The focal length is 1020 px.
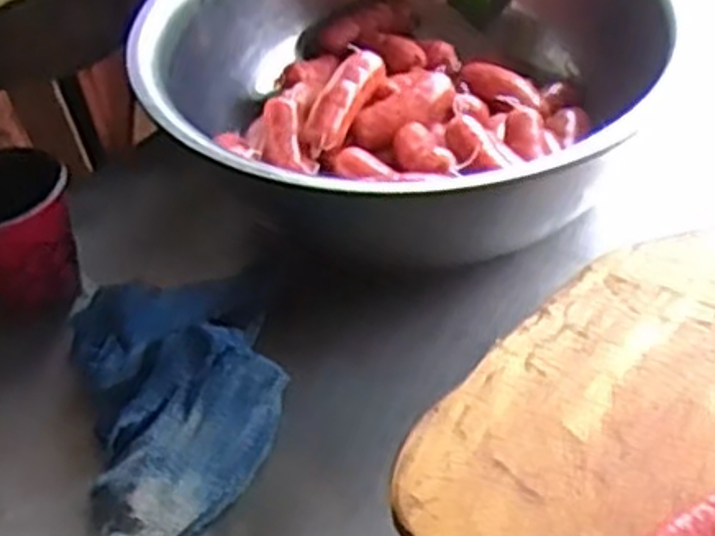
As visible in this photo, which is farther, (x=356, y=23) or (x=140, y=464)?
(x=356, y=23)

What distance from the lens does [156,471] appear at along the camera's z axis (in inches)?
22.27

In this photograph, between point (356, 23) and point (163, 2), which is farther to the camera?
point (356, 23)

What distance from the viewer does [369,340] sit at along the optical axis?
0.652 meters

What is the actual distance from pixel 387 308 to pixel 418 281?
0.031 metres

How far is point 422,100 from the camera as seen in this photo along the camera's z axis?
0.713 metres

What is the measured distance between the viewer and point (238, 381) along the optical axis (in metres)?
0.602

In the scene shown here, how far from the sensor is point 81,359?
63.3 centimetres

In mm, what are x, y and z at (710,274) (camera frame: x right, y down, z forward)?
(188, 3, 524)

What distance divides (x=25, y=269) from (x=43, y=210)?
39 mm

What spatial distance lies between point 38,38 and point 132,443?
0.461m

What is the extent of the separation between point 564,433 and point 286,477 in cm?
18.9

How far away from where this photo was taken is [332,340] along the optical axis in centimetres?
65.4

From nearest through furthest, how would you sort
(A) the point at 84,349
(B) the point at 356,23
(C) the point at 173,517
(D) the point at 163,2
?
(C) the point at 173,517
(A) the point at 84,349
(D) the point at 163,2
(B) the point at 356,23

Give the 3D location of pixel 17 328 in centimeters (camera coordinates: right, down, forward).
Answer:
(-21.4, 4.0, 67.7)

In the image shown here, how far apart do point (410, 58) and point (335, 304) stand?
0.726 feet

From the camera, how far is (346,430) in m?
0.600

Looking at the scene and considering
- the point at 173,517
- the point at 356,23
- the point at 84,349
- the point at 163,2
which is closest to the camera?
the point at 173,517

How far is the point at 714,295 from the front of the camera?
513mm

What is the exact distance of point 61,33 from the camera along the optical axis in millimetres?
928

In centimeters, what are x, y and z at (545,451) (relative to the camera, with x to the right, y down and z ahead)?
(8.6, 8.4, 45.4)

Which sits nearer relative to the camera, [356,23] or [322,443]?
[322,443]
